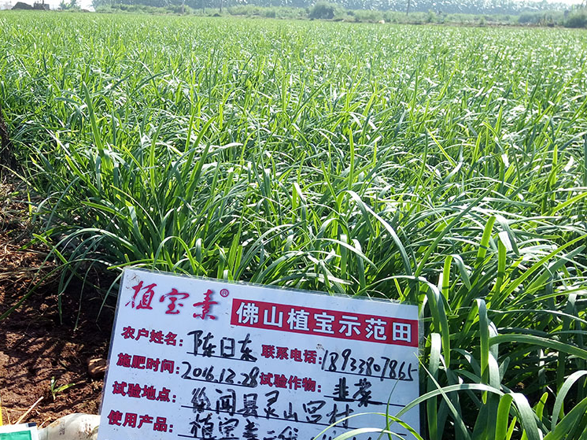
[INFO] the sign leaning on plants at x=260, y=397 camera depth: 907 millimetres
